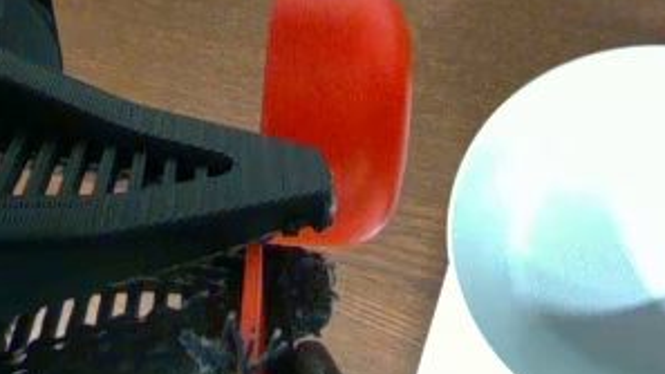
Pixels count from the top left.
Question: Which is the more distant of the spot at pixel column 166, row 104 and the spot at pixel column 437, row 166?
Answer: The spot at pixel column 166, row 104.

Question: Give an estimate of the distance between the spot at pixel column 435, row 352 and the spot at pixel column 437, row 166.
Answer: 3.4 inches.

Question: Between the spot at pixel column 330, row 5 and the spot at pixel column 435, row 352, which is nearer the lens?
Answer: The spot at pixel column 330, row 5.

Question: I want to know how far the spot at pixel column 220, row 148 is from the camera.
Answer: 4.5 inches.

Question: Estimate the true distance between the spot at pixel column 383, row 354 and the spot at pixel column 166, row 104.
Answer: 7.6 inches.

Question: Which is the more faraway one, the spot at pixel column 86, row 354 or the spot at pixel column 383, row 354?
Answer: The spot at pixel column 383, row 354.

